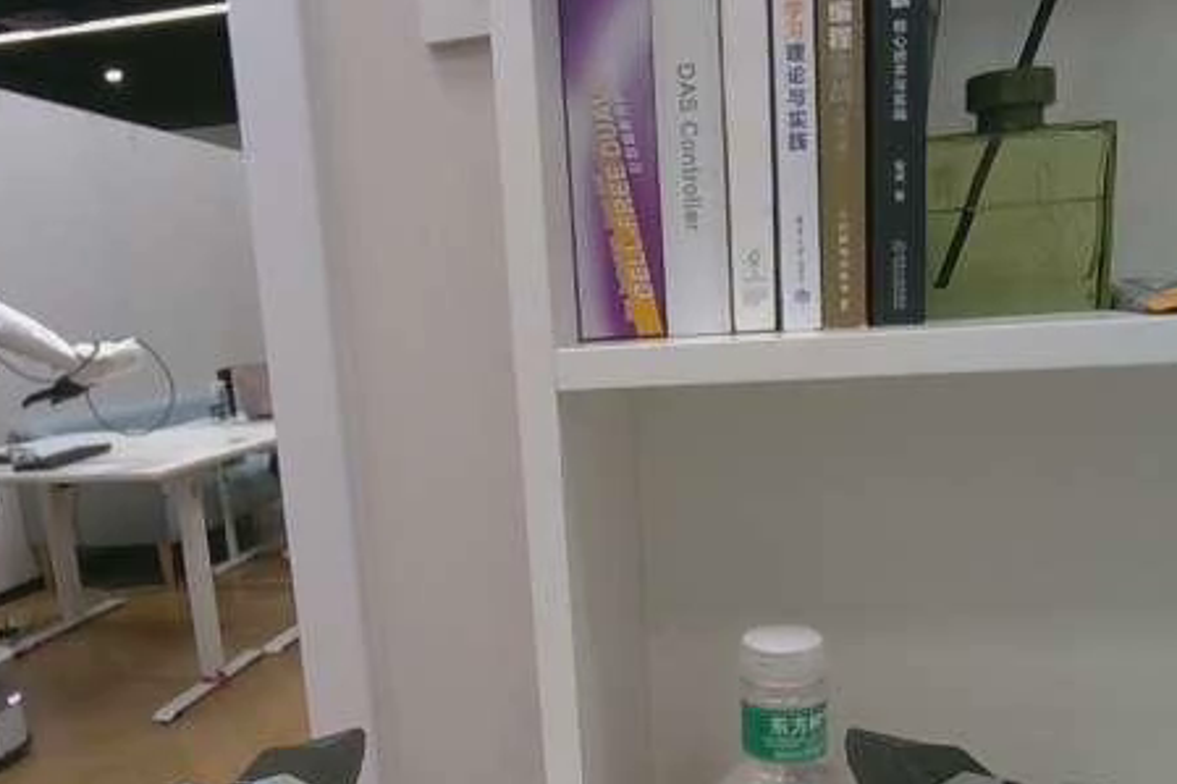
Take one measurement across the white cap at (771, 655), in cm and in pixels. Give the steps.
Real size ≈ 3.9 cm
Endpoints: (740, 655), (824, 655)
Apparent size = 824 - 740 = 84 px
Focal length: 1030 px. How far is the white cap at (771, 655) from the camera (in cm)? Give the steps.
Distance from the camera = focal length · real size / apparent size = 1030 · 3.9 / 84 = 47.8 cm
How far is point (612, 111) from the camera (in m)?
0.48
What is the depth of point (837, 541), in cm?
67.8
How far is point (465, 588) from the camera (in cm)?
74.8
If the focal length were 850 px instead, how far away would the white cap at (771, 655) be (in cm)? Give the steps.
Distance from the camera = focal length · real size / apparent size = 850 · 3.9 / 84 = 39.5 cm
